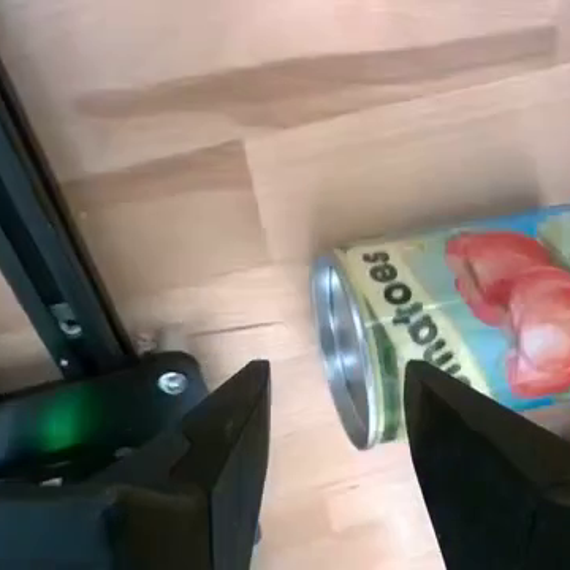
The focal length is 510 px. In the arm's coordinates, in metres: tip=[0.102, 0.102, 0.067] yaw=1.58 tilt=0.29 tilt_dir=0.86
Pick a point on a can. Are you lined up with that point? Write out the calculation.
Can: at (528, 300)
Spot straight below the gripper: (266, 226)
Error right in the image ≈ 0.063 m
Error up in the image ≈ -0.004 m
Image right, in the arm's axes = (cos(yaw), sin(yaw)) = (cos(1.58), sin(1.58)) = (-0.009, 1.000)
Image up, in the arm's axes = (-sin(yaw), cos(yaw)) = (-1.000, -0.009)
Move = error right × image right + error up × image up = 0.063 × (-0.009, 1.000) + (-0.004) × (-1.000, -0.009) = (0.003, 0.063) m
New position = tip + move = (0.102, 0.102) + (0.003, 0.063) = (0.105, 0.165) m
Length of the move = √(0.003² + 0.063²) = 0.063 m
Lined up (within 0.02 m)? 0.063 ≥ 0.02, so no
